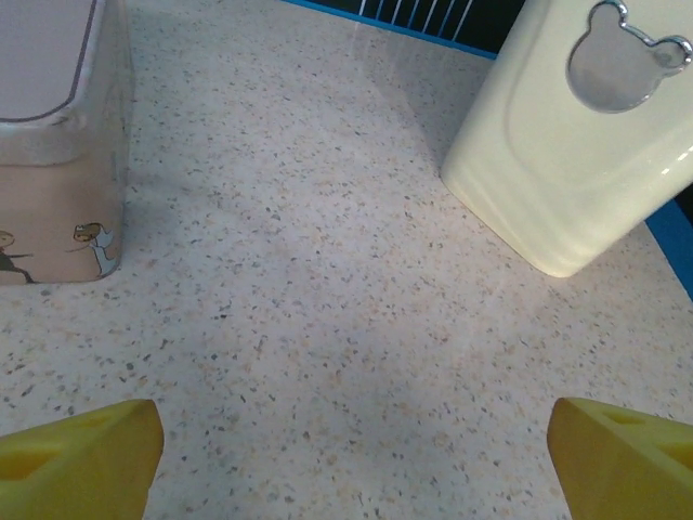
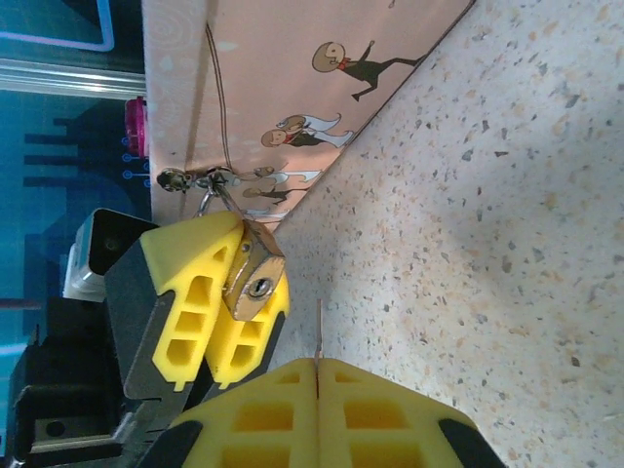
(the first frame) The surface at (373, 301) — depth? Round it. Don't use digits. twenty-two centimetres
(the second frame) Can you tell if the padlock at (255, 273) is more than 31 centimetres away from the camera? no
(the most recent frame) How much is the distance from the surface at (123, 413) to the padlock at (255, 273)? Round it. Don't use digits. seven centimetres
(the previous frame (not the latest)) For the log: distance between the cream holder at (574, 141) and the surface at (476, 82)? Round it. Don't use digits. twenty-two centimetres
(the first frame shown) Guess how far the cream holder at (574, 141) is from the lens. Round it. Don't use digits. twenty-two centimetres
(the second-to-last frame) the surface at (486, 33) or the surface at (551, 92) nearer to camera the surface at (551, 92)
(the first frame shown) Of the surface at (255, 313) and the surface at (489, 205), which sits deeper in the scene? the surface at (489, 205)
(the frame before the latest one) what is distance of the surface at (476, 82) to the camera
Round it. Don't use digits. forty-one centimetres
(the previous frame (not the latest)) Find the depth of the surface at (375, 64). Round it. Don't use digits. thirty-eight centimetres
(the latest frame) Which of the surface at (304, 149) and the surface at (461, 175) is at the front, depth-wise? the surface at (461, 175)
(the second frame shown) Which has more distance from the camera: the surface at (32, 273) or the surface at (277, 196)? the surface at (32, 273)
